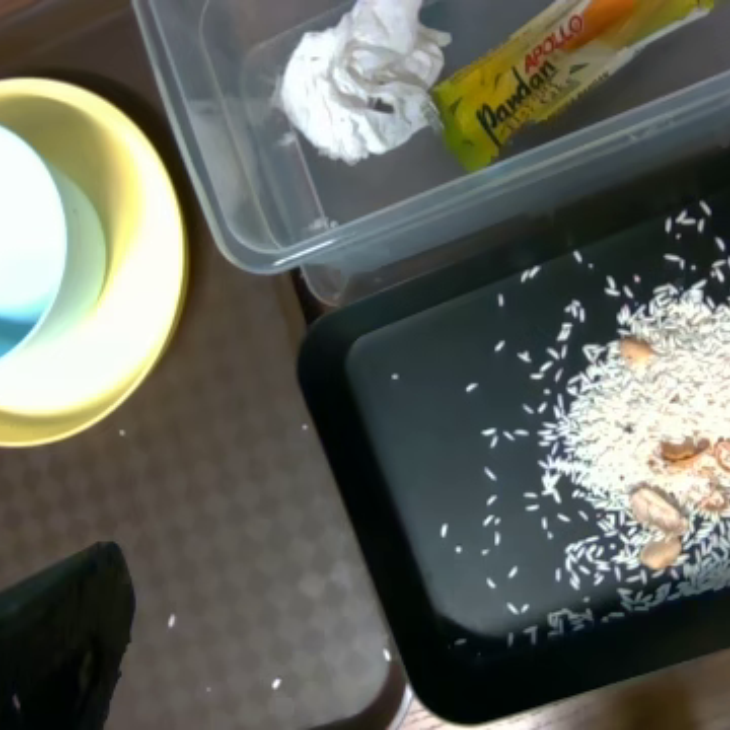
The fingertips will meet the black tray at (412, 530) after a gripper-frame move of 1.8 centimeters to the left, 13.4 centimeters down and 18.3 centimeters forward.
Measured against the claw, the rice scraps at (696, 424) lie right.
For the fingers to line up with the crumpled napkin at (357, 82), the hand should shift 4.1 centimeters to the left.
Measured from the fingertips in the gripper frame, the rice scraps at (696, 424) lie 11.1 centimeters to the right, 7.8 centimeters down and 18.7 centimeters forward.
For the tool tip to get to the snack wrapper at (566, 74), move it 5.0 centimeters to the right, 6.7 centimeters up and 24.1 centimeters forward.
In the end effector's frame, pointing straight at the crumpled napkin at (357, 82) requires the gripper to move up.
